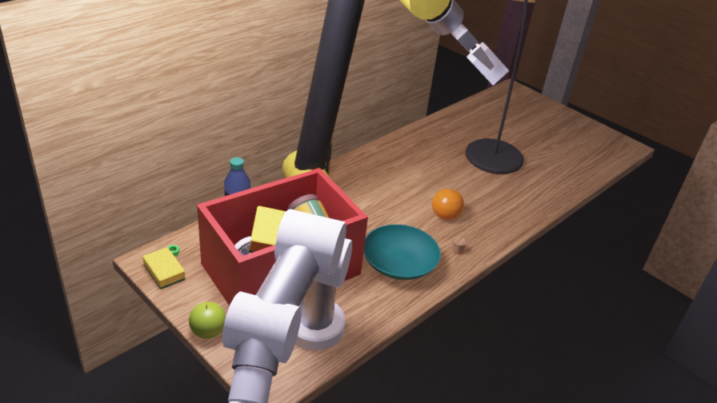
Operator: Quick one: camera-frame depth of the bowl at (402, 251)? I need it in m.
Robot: about 1.63 m
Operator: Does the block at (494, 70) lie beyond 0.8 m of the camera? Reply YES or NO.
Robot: YES
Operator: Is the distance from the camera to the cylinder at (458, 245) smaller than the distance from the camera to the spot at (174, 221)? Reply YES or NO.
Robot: YES
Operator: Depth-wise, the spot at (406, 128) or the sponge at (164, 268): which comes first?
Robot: the sponge at (164, 268)
